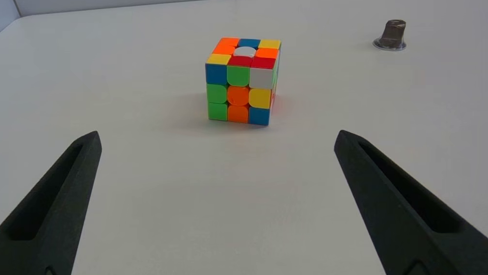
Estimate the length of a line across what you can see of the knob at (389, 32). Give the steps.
Actual size: about 3.5 cm
Endpoints: (389, 20), (389, 50)
Apparent size = 50 - 20 = 30 px
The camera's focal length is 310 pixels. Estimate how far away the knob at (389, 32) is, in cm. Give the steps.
Distance from the camera = focal length * actual size / apparent size = 310 * 3.5 / 30 = 36.2 cm
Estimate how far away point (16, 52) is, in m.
0.451
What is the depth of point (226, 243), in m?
0.195
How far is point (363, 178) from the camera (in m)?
0.103
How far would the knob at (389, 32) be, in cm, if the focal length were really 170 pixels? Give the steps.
Distance from the camera = focal length * actual size / apparent size = 170 * 3.5 / 30 = 19.8 cm
